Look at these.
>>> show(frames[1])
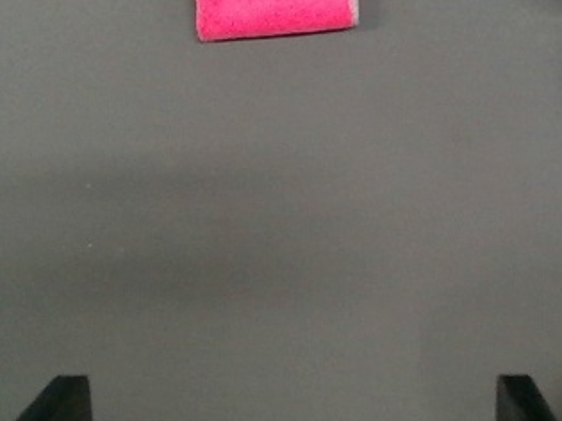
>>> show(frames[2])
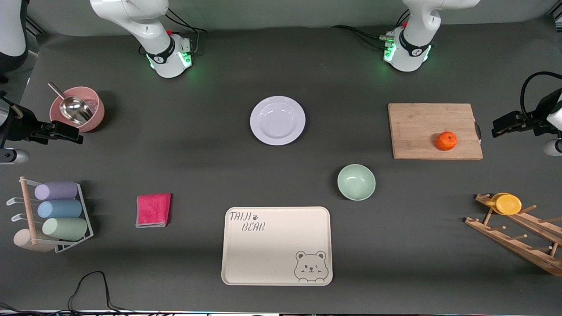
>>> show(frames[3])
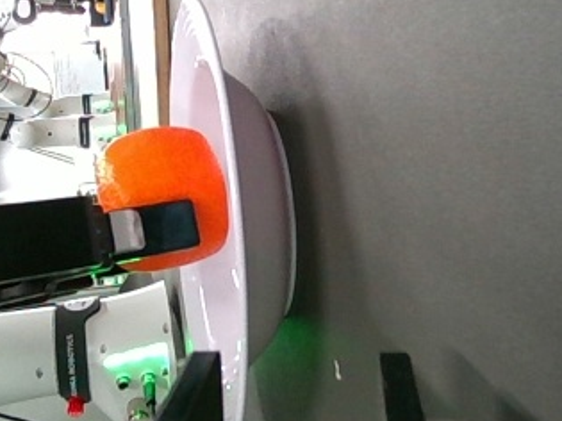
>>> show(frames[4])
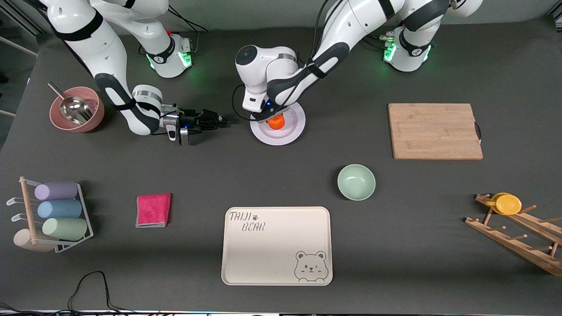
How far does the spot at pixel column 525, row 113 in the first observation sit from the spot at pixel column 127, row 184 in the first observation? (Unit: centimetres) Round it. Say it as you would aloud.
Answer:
Thirty-three centimetres
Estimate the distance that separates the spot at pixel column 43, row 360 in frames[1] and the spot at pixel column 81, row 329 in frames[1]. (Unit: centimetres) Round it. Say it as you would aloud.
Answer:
Five centimetres
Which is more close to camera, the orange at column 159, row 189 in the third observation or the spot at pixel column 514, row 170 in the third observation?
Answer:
The spot at pixel column 514, row 170 in the third observation
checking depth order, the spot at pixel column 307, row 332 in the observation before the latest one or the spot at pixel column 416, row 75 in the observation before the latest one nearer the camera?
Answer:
The spot at pixel column 416, row 75 in the observation before the latest one
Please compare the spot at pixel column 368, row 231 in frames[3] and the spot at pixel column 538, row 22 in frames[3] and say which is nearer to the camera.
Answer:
The spot at pixel column 538, row 22 in frames[3]
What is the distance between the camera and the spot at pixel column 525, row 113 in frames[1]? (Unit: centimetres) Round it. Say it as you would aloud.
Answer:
Fifty-three centimetres
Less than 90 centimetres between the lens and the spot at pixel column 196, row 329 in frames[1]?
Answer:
Yes
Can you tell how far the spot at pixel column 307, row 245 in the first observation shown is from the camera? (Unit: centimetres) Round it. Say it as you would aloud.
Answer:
Fifty-eight centimetres
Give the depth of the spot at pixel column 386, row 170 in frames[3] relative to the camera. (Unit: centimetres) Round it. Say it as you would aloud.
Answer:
Twenty centimetres
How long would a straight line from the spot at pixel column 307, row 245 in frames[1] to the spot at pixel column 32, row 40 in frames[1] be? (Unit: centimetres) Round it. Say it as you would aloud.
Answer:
Twenty-seven centimetres
